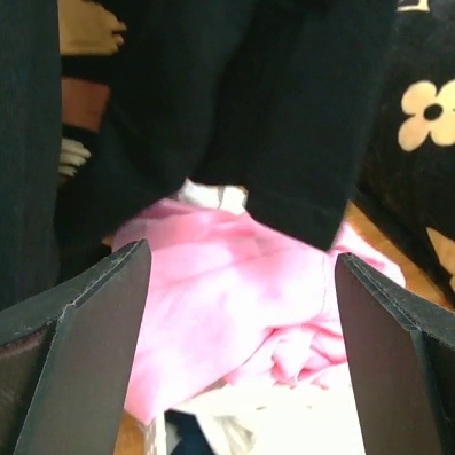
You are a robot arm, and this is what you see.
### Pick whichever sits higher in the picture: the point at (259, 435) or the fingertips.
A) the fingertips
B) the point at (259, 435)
A)

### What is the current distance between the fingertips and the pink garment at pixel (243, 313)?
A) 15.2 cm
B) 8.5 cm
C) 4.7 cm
A)

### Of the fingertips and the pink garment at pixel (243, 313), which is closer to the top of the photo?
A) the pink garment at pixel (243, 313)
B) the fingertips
B)

